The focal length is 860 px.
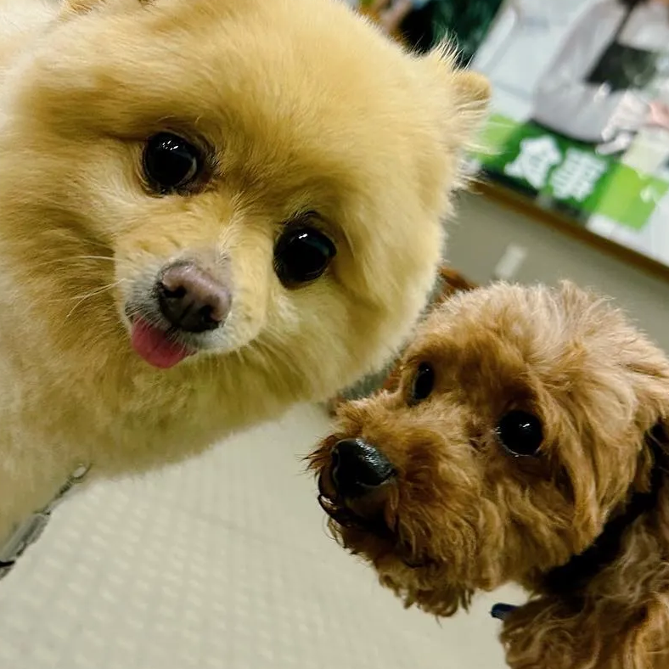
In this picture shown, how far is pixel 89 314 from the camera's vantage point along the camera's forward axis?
811 millimetres

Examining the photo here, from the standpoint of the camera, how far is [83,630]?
1.41m

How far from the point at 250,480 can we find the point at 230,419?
1734 millimetres

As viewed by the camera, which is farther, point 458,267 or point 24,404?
point 458,267

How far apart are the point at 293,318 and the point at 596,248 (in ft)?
9.60

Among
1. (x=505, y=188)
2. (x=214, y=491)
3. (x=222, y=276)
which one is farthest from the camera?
(x=505, y=188)

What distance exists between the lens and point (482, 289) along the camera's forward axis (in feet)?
3.82

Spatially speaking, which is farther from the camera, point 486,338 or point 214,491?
point 214,491

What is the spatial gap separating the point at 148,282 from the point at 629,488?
2.01 ft

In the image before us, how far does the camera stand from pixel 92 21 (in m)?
0.87

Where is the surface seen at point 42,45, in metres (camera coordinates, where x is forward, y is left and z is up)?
(0.86, 0.30, 0.29)

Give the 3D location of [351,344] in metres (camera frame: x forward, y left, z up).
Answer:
(0.92, -0.02, -0.01)

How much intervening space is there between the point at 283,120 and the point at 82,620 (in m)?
1.01

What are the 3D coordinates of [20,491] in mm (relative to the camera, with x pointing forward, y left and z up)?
(833, 303, -152)

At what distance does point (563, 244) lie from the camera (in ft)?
12.0

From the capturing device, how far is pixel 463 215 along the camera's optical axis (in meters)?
4.04

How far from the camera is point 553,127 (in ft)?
12.2

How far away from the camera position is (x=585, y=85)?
12.0ft

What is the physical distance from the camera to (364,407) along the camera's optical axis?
104cm

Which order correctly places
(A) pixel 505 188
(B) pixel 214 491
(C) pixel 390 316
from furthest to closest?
(A) pixel 505 188, (B) pixel 214 491, (C) pixel 390 316

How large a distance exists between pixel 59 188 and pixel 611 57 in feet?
11.0

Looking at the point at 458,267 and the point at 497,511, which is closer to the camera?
the point at 497,511

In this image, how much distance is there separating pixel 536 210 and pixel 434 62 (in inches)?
109
